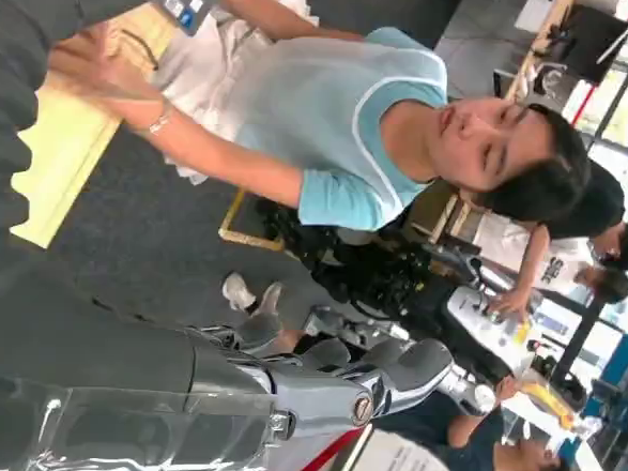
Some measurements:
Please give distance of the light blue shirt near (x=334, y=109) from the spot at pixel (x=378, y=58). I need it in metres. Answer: 0.136m.
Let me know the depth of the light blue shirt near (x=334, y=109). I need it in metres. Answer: 0.921m.
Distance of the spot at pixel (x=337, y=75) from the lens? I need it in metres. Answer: 0.925m.
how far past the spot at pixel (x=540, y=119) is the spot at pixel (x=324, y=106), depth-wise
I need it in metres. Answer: 0.215m.
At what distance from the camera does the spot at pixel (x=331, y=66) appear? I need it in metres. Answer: 0.940m.
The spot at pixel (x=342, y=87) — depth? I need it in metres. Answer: 0.917m.
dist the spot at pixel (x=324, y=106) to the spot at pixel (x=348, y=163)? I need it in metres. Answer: 0.125m.
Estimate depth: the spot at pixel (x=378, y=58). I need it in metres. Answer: 0.915m.
